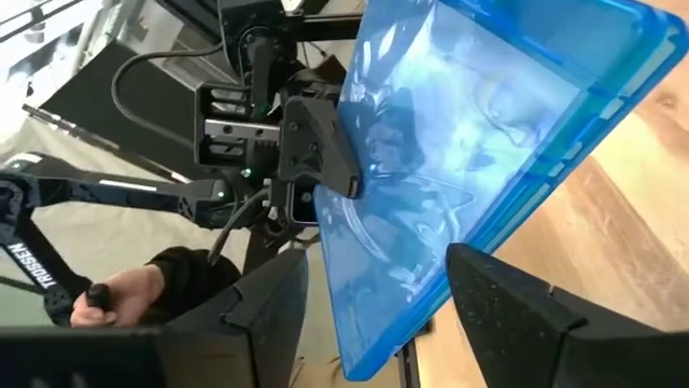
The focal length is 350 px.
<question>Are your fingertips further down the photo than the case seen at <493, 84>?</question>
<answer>Yes.</answer>
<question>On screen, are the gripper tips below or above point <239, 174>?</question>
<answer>Below.</answer>
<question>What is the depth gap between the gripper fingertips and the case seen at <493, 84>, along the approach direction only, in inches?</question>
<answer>0.6in.</answer>
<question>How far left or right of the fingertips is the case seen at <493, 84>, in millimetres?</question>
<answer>34mm right.</answer>
